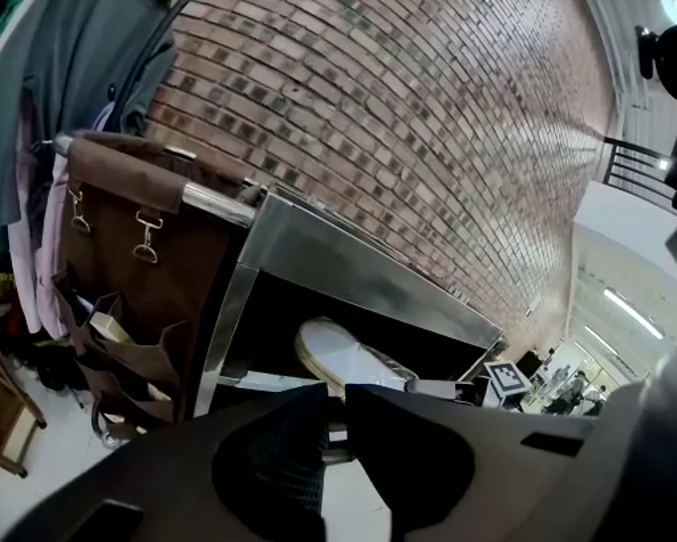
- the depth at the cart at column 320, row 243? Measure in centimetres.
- about 20.9 centimetres
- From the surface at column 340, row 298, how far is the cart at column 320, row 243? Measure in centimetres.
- about 7.7 centimetres
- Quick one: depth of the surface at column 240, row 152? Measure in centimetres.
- about 53.8 centimetres
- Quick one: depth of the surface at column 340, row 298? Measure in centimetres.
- about 24.8 centimetres
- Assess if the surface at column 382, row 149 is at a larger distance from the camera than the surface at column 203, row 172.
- yes
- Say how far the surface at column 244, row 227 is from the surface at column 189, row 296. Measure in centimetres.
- about 12.3 centimetres
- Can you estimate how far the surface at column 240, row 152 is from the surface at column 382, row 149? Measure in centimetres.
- about 47.7 centimetres
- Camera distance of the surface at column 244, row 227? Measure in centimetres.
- about 18.7 centimetres
